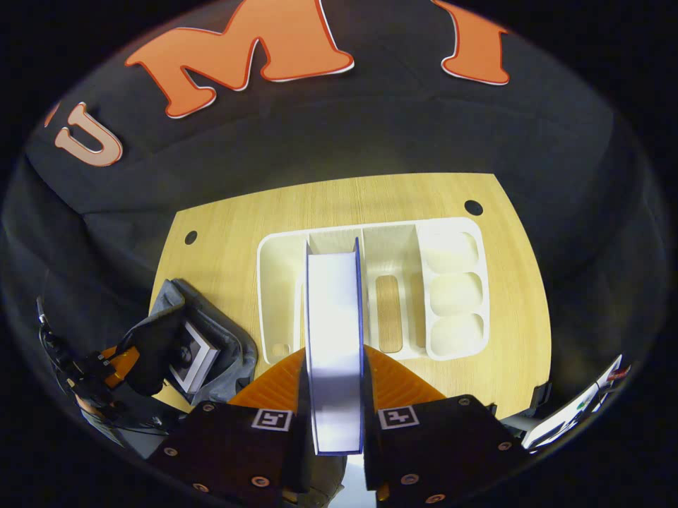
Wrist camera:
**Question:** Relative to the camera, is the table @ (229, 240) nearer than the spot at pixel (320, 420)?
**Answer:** No

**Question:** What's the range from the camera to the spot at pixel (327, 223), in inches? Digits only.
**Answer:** 22.6

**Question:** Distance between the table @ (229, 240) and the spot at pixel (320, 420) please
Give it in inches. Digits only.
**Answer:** 24.1

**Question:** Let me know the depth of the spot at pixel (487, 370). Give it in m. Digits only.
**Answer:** 0.346

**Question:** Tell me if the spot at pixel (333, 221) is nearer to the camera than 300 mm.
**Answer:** No

